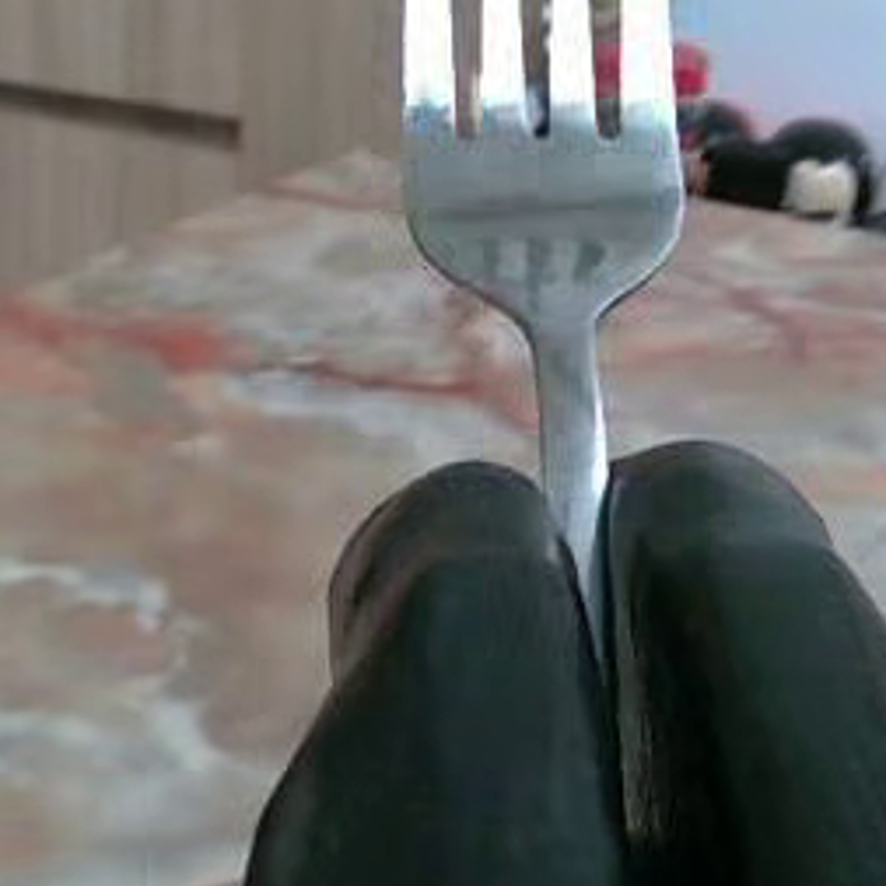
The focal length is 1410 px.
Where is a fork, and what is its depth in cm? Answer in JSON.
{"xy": [562, 218], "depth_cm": 11.9}
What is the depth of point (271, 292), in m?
0.623
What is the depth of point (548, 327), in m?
0.116
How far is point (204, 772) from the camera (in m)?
0.325
